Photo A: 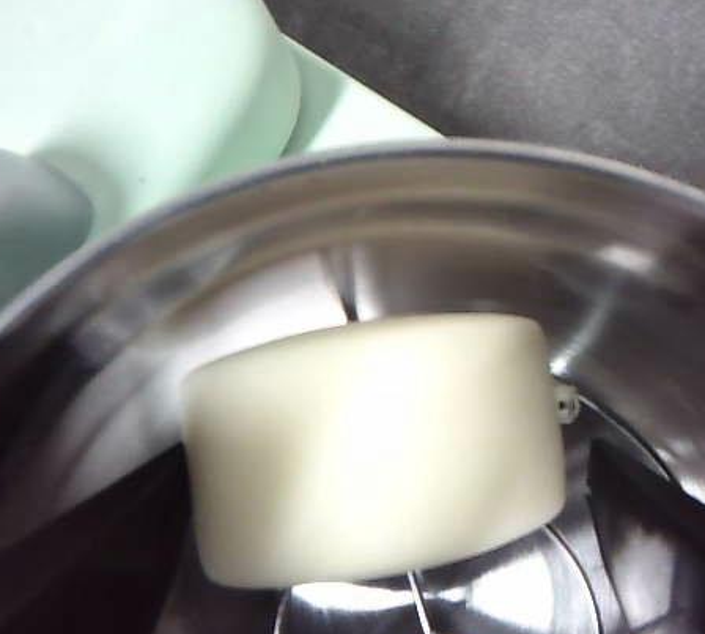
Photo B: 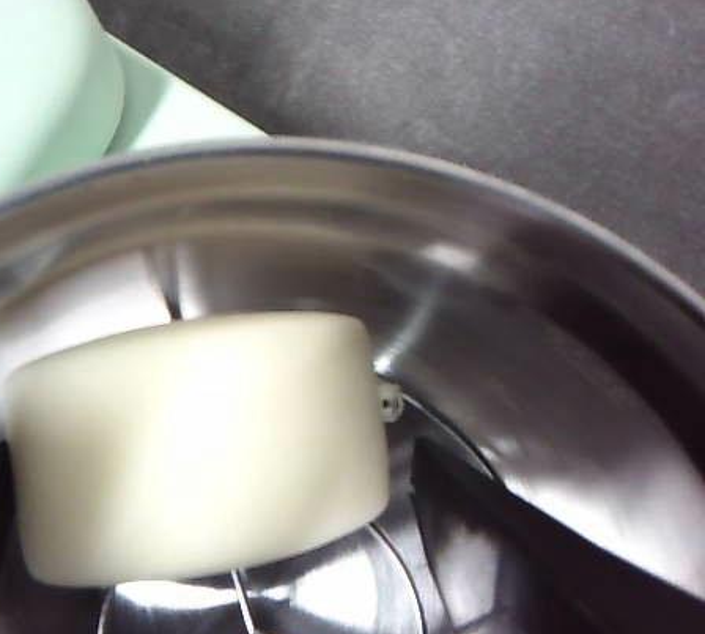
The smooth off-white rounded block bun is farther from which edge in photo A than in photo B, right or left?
left
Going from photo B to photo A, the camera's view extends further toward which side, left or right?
left
